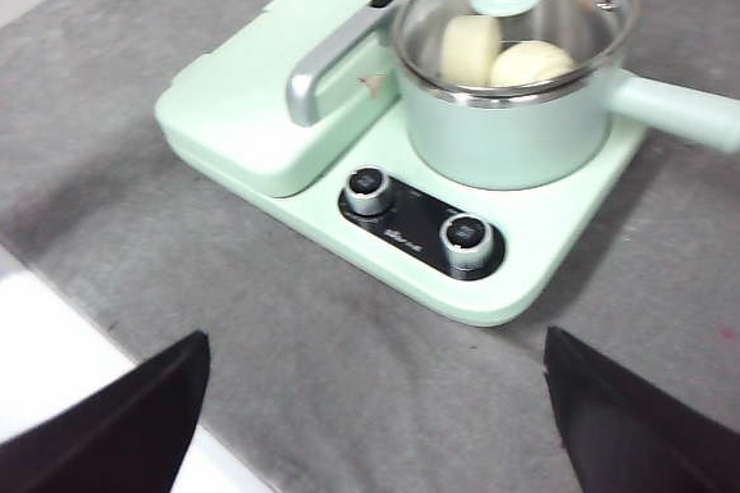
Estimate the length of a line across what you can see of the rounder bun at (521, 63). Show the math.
True span: about 5.2 cm
Edges: (492, 67), (570, 57)
Span in the image = sqrt((570 - 492)^2 + (67 - 57)^2) = 79 px
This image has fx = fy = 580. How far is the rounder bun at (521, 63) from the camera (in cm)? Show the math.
Depth = focal length * true span / span in the image = 580 * 5.2 / 79 = 38.2 cm
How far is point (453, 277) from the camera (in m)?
0.376
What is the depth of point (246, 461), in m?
0.380
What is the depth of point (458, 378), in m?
0.391
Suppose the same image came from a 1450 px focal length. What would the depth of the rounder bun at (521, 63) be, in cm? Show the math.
Depth = focal length * true span / span in the image = 1450 * 5.2 / 79 = 95.4 cm
